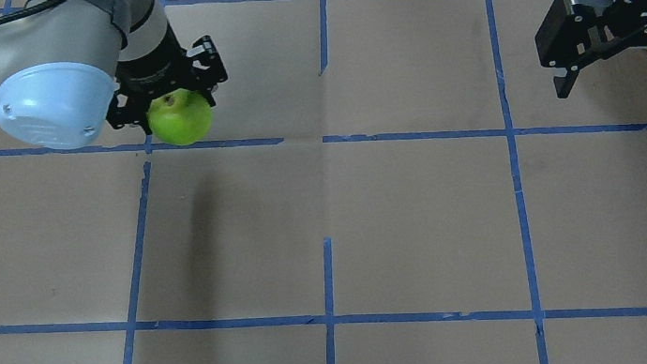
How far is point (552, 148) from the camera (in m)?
0.862
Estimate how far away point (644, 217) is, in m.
0.817
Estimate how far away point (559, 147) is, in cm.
86.2
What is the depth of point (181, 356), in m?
0.775
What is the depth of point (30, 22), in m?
0.476
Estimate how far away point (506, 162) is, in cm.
85.9
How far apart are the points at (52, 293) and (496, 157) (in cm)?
59.3
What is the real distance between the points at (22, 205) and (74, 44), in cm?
45.9
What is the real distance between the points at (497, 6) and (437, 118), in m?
0.206
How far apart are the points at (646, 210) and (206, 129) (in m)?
0.579
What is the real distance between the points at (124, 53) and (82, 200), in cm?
32.6
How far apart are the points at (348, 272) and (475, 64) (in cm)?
34.5
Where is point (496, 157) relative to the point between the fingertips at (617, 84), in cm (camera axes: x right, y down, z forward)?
-0.7, 6.3, 32.5
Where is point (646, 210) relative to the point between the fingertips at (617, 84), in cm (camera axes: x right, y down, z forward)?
16.9, 12.9, 28.5
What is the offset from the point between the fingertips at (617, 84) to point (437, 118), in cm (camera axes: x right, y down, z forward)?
-8.0, 1.1, 35.0
